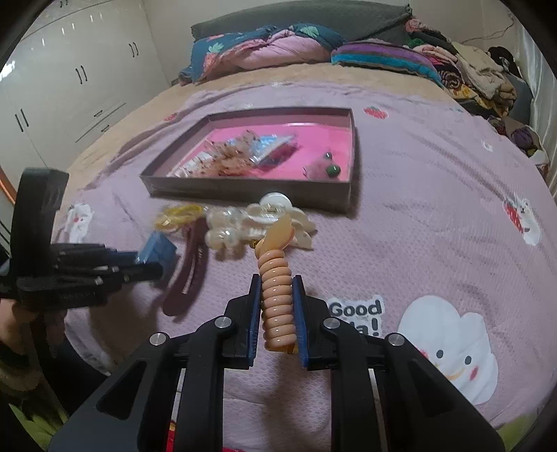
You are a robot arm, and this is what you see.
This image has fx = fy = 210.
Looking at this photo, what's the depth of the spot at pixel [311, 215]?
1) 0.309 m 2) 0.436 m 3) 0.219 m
3
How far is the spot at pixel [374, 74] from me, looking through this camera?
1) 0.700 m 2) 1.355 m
1
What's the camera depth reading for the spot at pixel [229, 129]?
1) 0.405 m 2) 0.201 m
1
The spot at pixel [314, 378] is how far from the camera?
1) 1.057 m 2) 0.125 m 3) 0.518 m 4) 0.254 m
2
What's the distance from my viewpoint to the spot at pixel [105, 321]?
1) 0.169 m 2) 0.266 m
1
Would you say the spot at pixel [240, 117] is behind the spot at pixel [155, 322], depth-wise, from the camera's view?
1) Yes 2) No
1
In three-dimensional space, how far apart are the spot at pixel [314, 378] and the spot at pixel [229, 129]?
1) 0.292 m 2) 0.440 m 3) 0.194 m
2
